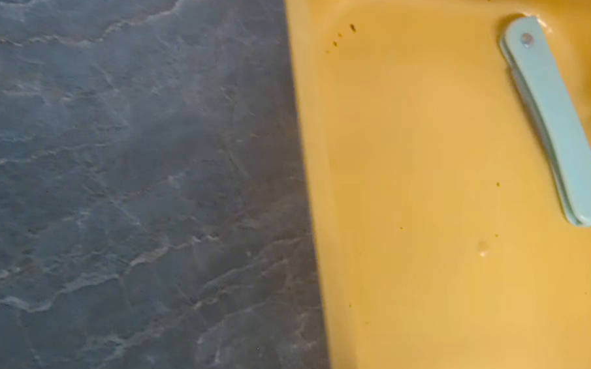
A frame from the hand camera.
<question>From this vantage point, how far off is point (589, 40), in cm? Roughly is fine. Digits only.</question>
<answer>19</answer>
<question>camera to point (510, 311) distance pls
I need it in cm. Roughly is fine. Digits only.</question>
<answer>17</answer>
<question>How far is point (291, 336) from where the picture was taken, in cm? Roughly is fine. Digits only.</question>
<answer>16</answer>
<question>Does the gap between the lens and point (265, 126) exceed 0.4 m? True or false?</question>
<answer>false</answer>
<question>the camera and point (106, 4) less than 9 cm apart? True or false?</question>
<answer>false</answer>
